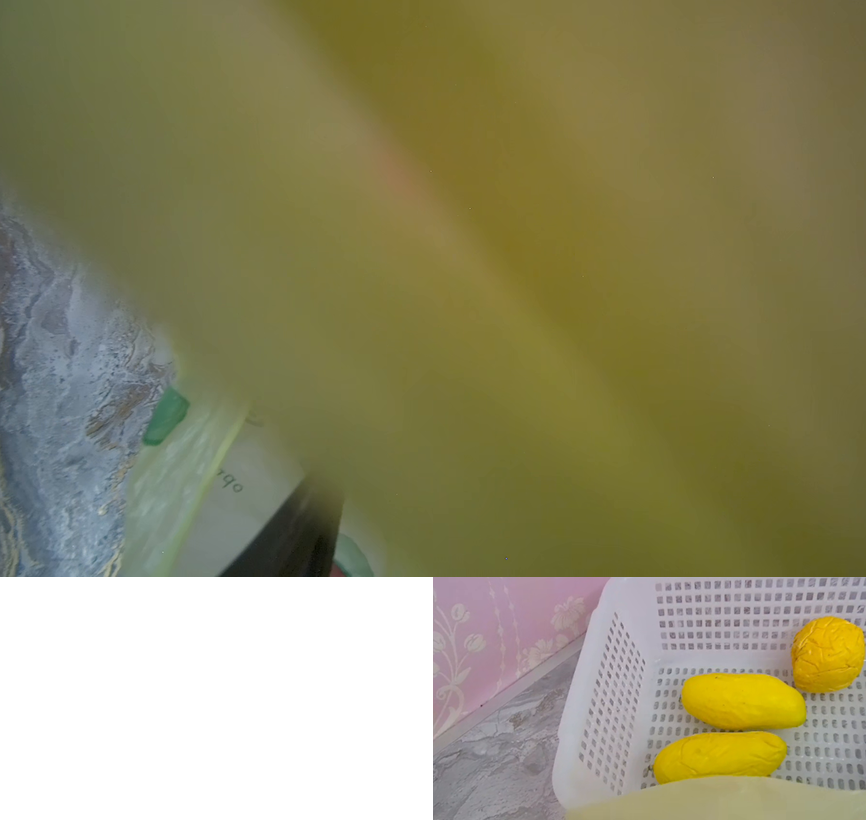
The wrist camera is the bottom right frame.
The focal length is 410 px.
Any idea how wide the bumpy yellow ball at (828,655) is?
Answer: My estimate is 6.9 centimeters.
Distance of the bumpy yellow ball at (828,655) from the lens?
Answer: It's 39.1 centimeters away.
